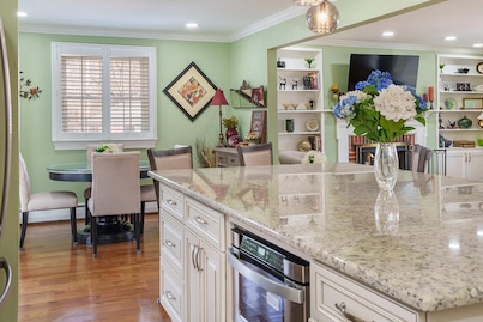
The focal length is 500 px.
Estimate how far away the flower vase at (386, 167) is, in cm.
225.6
